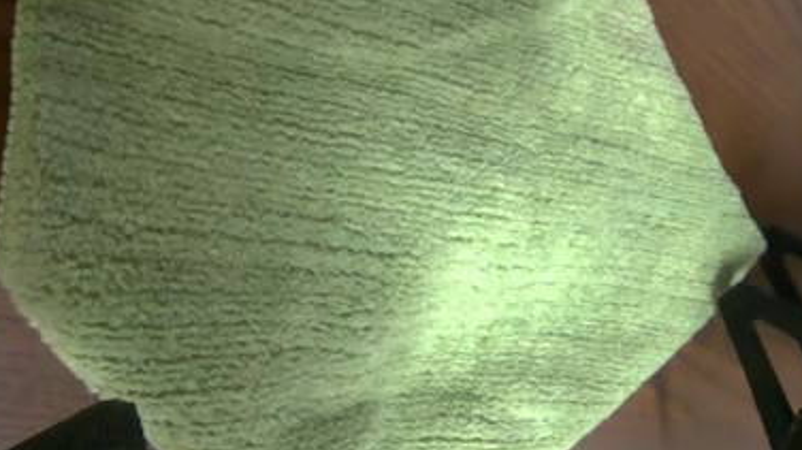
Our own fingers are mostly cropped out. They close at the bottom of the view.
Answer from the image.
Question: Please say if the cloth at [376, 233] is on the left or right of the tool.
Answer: left

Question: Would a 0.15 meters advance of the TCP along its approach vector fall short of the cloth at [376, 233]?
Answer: no

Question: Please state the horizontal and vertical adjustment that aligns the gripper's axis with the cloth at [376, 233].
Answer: left: 0.021 meters, then down: 0.021 meters

